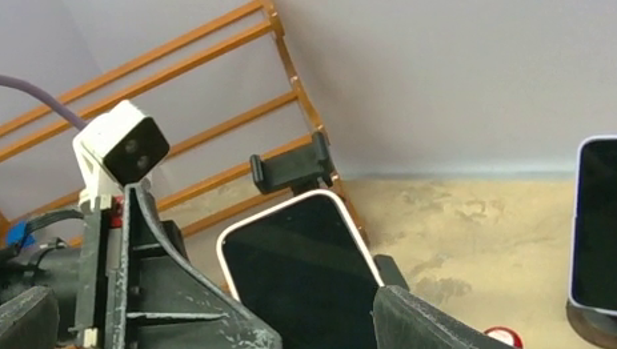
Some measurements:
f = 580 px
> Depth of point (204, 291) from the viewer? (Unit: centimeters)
29.3 cm
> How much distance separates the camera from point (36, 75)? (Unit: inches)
34.4 in
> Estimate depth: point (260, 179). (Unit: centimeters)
53.9 cm
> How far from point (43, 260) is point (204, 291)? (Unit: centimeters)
9.8 cm
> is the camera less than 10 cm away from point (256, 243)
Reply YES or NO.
NO
